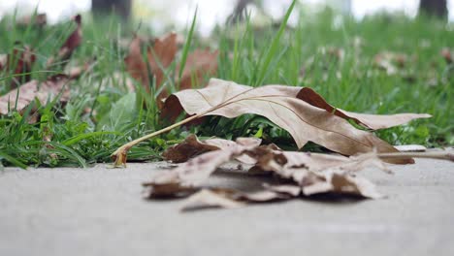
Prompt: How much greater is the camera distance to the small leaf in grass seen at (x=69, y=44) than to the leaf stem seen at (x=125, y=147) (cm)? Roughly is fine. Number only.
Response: 26

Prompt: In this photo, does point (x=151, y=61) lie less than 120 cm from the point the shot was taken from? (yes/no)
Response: Yes.

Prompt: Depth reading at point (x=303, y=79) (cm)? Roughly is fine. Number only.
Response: 69

